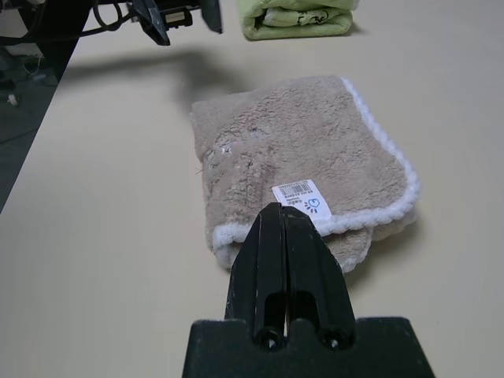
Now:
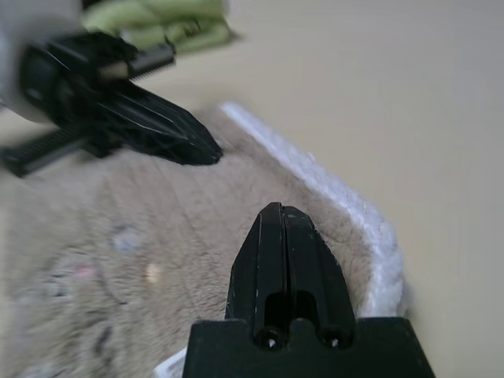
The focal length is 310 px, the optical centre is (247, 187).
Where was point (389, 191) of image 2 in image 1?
[429, 171]
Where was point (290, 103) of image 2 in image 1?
[382, 95]
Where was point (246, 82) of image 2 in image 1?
[353, 71]
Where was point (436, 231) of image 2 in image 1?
[450, 201]
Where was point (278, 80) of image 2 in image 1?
[379, 75]
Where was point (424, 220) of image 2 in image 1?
[445, 193]
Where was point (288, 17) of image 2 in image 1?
[410, 19]
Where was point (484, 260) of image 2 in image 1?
[474, 224]
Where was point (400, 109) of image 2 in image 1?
[471, 119]
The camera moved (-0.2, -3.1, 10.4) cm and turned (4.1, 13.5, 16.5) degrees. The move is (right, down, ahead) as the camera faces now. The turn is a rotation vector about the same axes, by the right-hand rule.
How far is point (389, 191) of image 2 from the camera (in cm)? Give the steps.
In image 1: (429, 171)
Lens distortion: small
Without the rotation = (429, 171) rotated by (-4.1, -13.5, -16.5) degrees = (334, 157)
Parallax in x = 334 - 389 = -55 px
Pixels from centre = 334 - 247 = 87 px
Depth = (focal length * move right - pixels from centre * move ahead) / parallax = (310 * (-0.2) - 87 * 10.4) / (-55) = (-62 - 904.8) / (-55) = -966.8 / (-55) = 17.6 cm
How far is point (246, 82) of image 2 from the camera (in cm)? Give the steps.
In image 1: (353, 71)
Lens distortion: small
Without the rotation = (353, 71) rotated by (-4.1, -13.5, -16.5) degrees = (244, 86)
Parallax in y = 86 - 82 = 4 px, too small to triangulate
Estimated depth: about 31.7 cm
